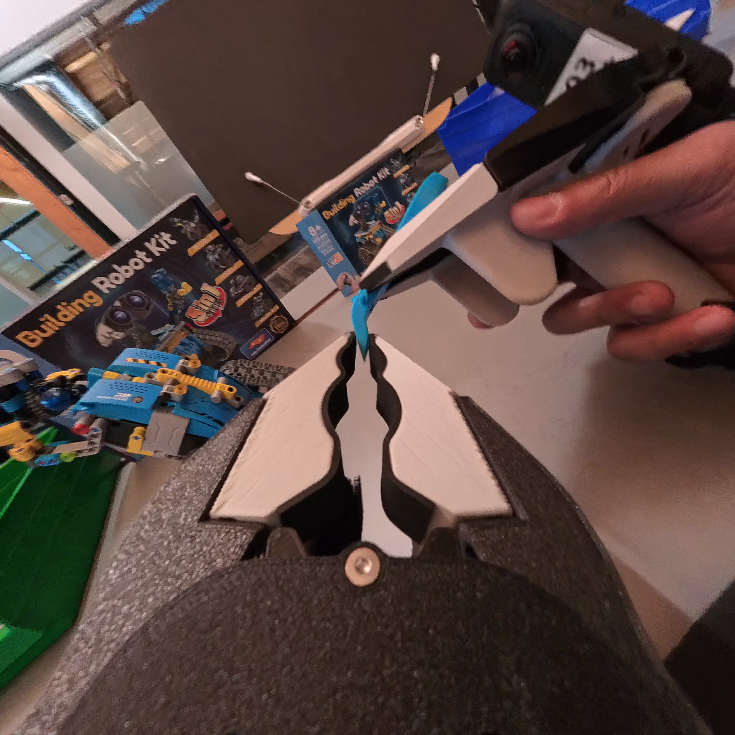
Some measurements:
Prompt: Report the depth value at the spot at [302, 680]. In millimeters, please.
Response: About 40 mm.

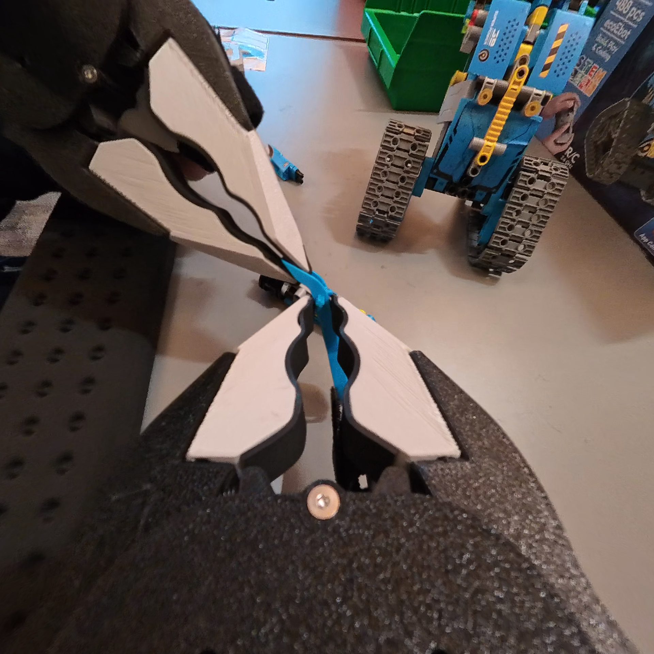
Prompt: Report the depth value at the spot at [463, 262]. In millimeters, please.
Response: About 278 mm.

